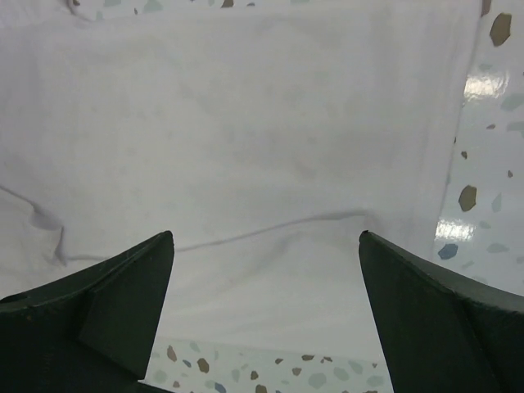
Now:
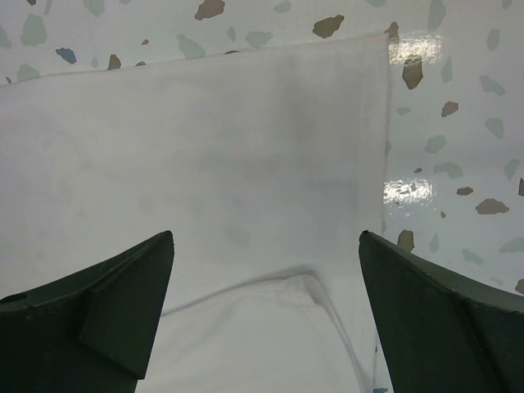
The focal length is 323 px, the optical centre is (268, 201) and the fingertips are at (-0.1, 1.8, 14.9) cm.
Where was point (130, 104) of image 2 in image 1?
[234, 39]
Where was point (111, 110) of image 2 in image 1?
[217, 44]
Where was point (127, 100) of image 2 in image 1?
[232, 35]
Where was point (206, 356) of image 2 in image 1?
[253, 290]
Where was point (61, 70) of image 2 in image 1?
[182, 6]
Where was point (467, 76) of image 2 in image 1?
out of view
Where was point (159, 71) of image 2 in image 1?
[266, 11]
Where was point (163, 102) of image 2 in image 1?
[264, 40]
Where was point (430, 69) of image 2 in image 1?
[518, 28]
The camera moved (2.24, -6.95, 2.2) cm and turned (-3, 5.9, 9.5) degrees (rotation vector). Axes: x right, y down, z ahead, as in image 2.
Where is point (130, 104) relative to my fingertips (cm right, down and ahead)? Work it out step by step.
Same point in image 1: (234, 39)
Lens distortion: small
With the camera's turn undone = (234, 39) rotated by (3, -5.9, -9.5) degrees = (169, 25)
Disparity in y = 25 - 104 = -79 px
Pixels from centre = 25 - 201 = -176 px
Depth = (focal length * move down - pixels from centre * move ahead) / disparity = (323 * (-6.95) - (-176) * 2.2) / (-79) = (-2244.85 - (-387.2)) / (-79) = -1857.65 / (-79) = 23.5 cm
Right of the camera = (x - centre x) * depth / focal length = (130 - 268) * 23.5 / 323 = -10.0 cm
Down from the camera = (y - centre y) * depth / focal length = (104 - 201) * 23.5 / 323 = -7.1 cm
Offset = (right, down, depth) - fingertips = (-10.0, -7.1, 23.5) - (-0.1, 1.8, 14.9) = (-9.9, -8.9, 8.6) cm
Would the fingertips close on that exact spot? no
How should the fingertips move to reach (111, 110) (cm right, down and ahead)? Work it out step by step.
Same point in image 1: (217, 44)
Lens distortion: small
With the camera's turn undone = (217, 44) rotated by (3, -5.9, -9.5) degrees = (152, 32)
Disparity in y = 32 - 110 = -78 px
Pixels from centre = 32 - 201 = -169 px
Depth = (focal length * move down - pixels from centre * move ahead) / disparity = (323 * (-6.95) - (-169) * 2.2) / (-78) = (-2244.85 - (-371.8)) / (-78) = -1873.05 / (-78) = 24.0 cm
Right of the camera = (x - centre x) * depth / focal length = (111 - 268) * 24.0 / 323 = -11.7 cm
Down from the camera = (y - centre y) * depth / focal length = (110 - 201) * 24.0 / 323 = -6.8 cm
Offset = (right, down, depth) - fingertips = (-11.7, -6.8, 24.0) - (-0.1, 1.8, 14.9) = (-11.6, -8.6, 9.1) cm
Would the fingertips close on that exact spot? no
